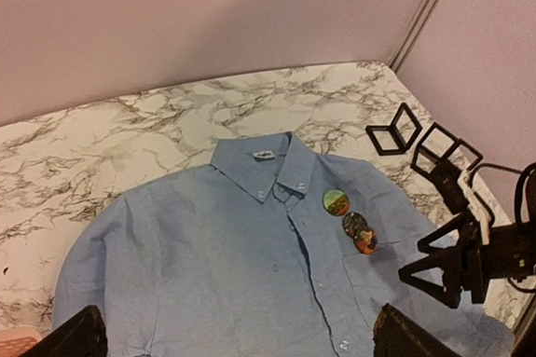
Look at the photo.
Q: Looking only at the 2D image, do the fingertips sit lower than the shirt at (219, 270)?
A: yes
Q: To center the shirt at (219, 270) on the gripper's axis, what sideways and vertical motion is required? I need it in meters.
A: 0.025 m to the left; 0.186 m down
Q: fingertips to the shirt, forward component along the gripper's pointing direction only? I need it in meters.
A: 0.224 m
